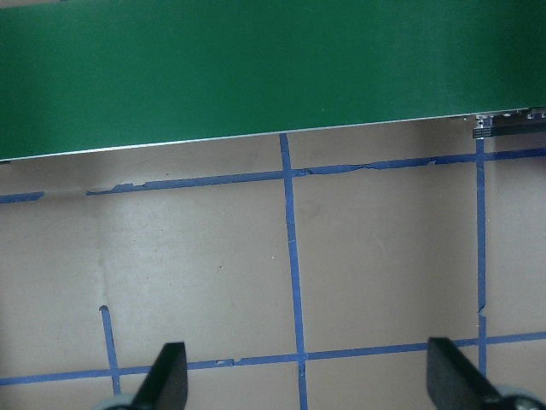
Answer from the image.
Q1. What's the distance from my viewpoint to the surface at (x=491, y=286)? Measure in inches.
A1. I'd say 20.0 inches.

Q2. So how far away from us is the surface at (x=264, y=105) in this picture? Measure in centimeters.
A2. The camera is 40.4 centimeters from the surface at (x=264, y=105).

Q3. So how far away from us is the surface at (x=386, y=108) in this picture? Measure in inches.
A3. Looks like 15.9 inches.

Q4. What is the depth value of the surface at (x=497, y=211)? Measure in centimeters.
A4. 49.2 centimeters from the camera.

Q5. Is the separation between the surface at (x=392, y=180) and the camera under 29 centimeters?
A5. no

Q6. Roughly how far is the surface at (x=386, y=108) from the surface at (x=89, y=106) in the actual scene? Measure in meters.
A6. ~0.303 meters

